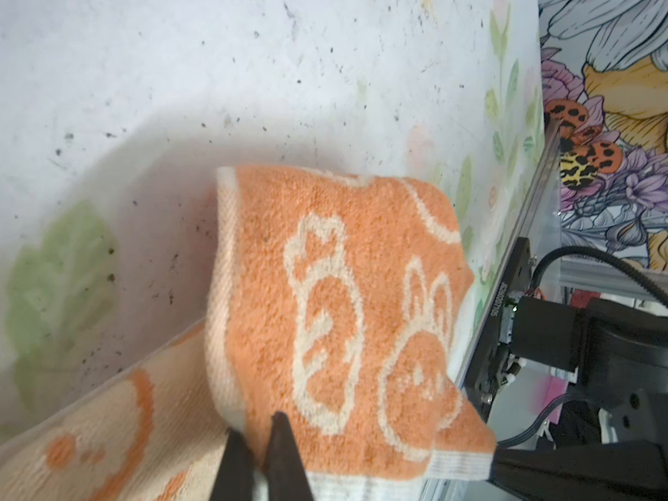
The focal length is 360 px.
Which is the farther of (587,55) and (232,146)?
(587,55)

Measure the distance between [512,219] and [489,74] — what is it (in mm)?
173

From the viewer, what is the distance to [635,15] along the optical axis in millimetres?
480

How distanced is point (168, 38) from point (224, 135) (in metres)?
0.034

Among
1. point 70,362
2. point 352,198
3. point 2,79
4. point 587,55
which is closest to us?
point 2,79

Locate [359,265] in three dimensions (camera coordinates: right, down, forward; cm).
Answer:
(0.7, 0.4, 12.3)

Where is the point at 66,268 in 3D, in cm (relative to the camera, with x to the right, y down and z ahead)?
(-7.4, 0.5, 8.6)

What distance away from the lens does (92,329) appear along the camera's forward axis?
9.4 cm

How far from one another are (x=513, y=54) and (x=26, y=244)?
0.434 m

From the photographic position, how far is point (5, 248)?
74 millimetres

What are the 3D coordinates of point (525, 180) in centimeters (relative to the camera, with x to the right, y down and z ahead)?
(22.1, -8.0, 48.3)

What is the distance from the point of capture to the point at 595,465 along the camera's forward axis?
0.215 metres

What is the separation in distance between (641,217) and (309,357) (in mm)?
723

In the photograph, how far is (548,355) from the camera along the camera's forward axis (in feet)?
1.354

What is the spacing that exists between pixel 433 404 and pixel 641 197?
641 millimetres

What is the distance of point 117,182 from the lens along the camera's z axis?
0.310 ft

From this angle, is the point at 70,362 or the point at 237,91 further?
the point at 237,91

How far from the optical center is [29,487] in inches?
2.85

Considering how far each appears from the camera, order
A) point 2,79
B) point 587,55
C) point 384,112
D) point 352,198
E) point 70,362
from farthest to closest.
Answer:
point 587,55 > point 384,112 > point 352,198 > point 70,362 > point 2,79

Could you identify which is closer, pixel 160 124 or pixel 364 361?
pixel 160 124

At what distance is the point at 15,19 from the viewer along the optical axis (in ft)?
0.229

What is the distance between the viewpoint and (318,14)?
0.155m

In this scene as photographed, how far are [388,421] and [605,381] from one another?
12.43 inches
